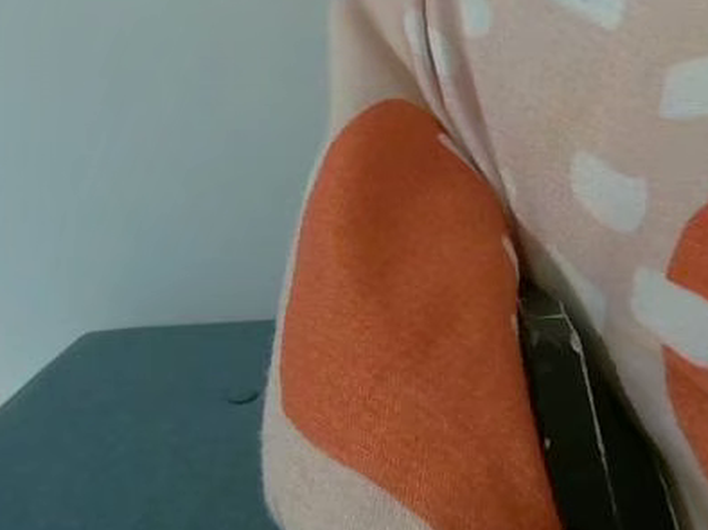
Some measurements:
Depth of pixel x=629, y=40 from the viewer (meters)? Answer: 0.072 m
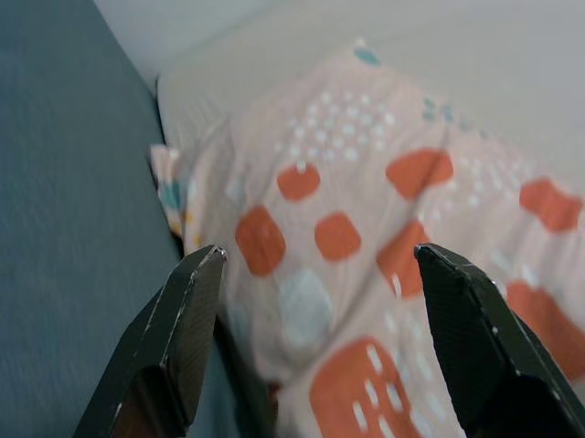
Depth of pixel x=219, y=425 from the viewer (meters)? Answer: 0.282 m
